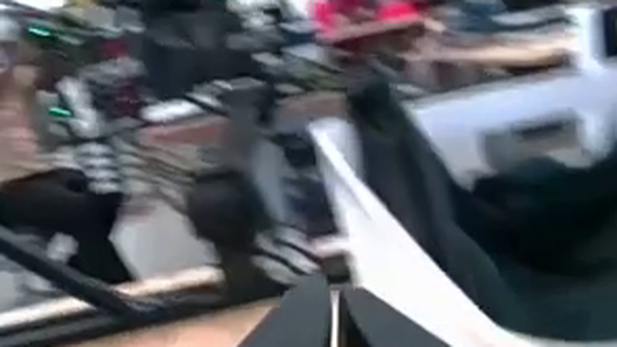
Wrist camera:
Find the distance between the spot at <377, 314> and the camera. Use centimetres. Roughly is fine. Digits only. 9
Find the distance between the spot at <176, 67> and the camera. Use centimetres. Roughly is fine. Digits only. 55
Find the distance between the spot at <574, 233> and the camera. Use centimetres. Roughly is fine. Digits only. 26
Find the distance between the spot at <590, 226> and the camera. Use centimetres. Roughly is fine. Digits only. 26
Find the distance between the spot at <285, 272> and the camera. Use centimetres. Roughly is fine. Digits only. 78
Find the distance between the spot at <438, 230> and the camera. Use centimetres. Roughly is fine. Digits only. 24
